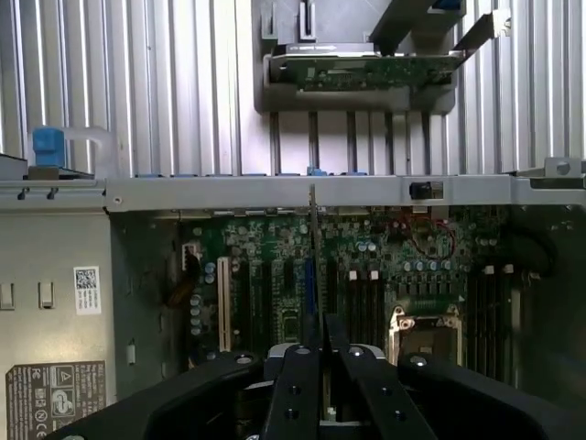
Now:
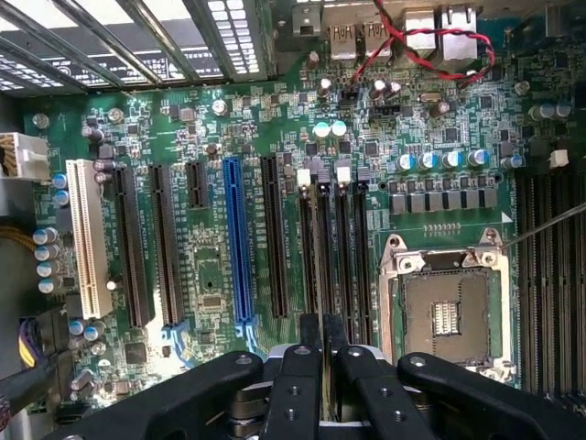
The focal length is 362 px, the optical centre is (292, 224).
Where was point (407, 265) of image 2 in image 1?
[405, 324]
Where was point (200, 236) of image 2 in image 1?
[286, 302]
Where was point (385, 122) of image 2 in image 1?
[396, 242]
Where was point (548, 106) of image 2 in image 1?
[485, 240]
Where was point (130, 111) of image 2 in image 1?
[250, 228]
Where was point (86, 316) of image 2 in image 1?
[221, 350]
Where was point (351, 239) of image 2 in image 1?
[374, 308]
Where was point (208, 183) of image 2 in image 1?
[293, 272]
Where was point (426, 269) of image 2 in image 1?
[415, 327]
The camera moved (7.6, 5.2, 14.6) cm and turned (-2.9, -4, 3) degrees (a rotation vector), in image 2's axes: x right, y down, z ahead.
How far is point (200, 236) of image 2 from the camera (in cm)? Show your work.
In image 1: (286, 302)
Lens distortion: small
With the camera's turn undone = (286, 302) rotated by (2.9, 4, -3) degrees = (315, 283)
Shift in x = 315 - 200 = 115 px
Pixels from centre = 315 - 292 = 23 px
Depth = (focal length · move right - pixels from centre · move ahead) / shift = (362 · 7.6 - 23 · 14.6) / 115 = (2751.2 - 335.8) / 115 = 2415.4 / 115 = 21.0 cm
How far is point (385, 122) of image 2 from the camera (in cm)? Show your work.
In image 1: (396, 242)
Lens distortion: small
With the camera's turn undone = (396, 242) rotated by (2.9, 4, -3) degrees = (424, 218)
Shift in y = 218 - 122 = 96 px
Pixels from centre = 218 - 224 = -6 px
Depth = (focal length · move down - pixels from centre · move ahead) / shift = (362 · 5.2 - (-6) · 14.6) / 96 = (1882.4 - (-87.6)) / 96 = 1970 / 96 = 20.5 cm
